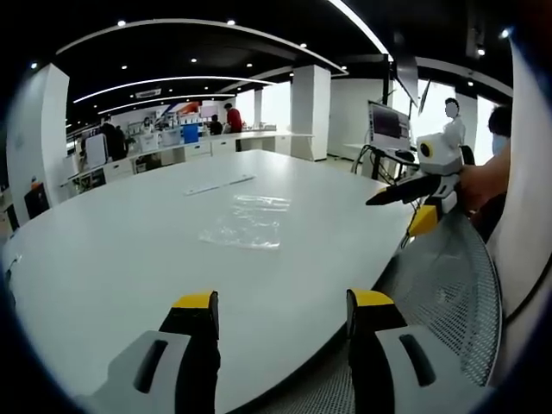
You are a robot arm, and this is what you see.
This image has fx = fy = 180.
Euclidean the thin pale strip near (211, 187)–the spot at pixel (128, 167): 206.8cm
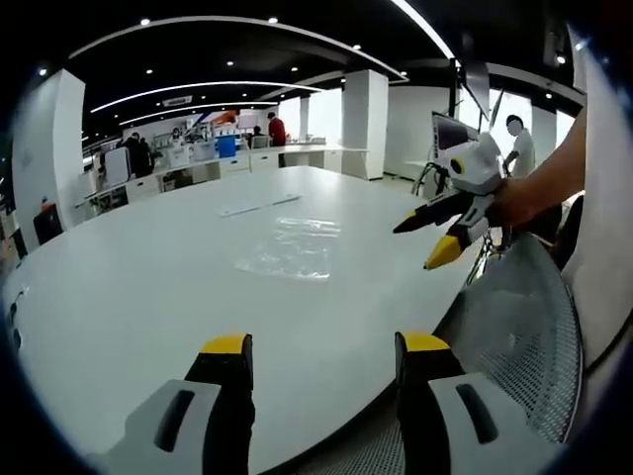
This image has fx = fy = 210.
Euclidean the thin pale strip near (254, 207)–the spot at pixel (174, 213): 30.8cm
